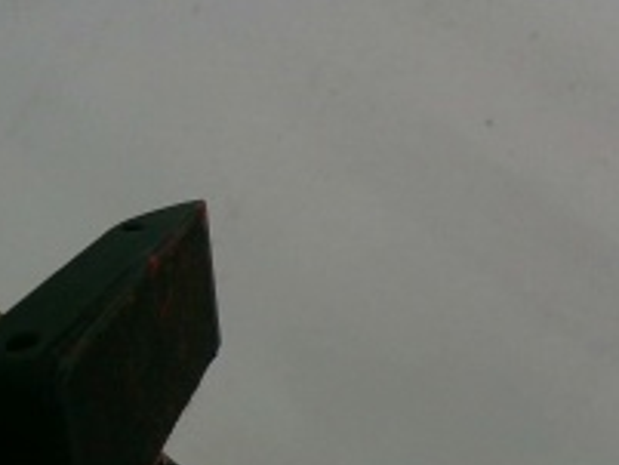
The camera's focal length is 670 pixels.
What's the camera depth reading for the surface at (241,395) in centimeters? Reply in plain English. The surface at (241,395) lies at roughly 24.9 cm from the camera.
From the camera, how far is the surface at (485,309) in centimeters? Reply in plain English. The image puts the surface at (485,309) at a depth of 22.4 cm.
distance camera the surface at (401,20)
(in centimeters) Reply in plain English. The distance from the camera to the surface at (401,20) is 24.0 cm.
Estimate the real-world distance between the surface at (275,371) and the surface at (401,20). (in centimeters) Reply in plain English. The distance of the surface at (275,371) from the surface at (401,20) is about 13.4 cm.
